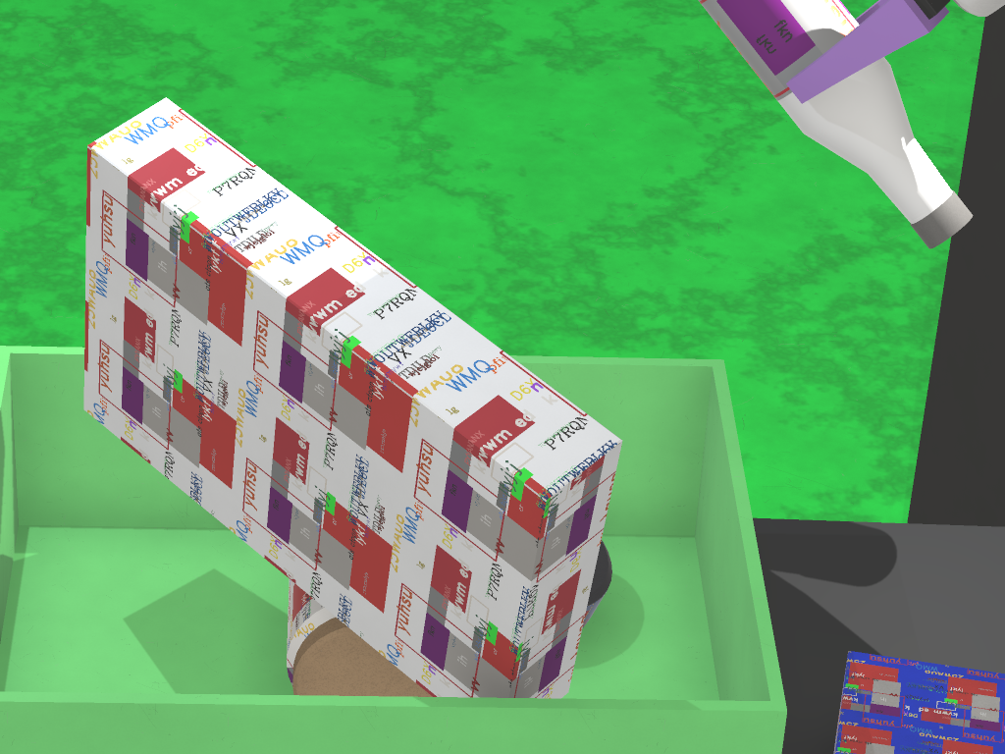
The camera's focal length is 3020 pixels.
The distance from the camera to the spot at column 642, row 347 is 3.27 metres.
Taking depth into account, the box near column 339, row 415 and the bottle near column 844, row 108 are 0.37 metres apart.
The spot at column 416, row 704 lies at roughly 1.42 metres from the camera.
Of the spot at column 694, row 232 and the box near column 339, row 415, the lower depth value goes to the box near column 339, row 415.
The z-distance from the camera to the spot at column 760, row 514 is 3.02 metres.
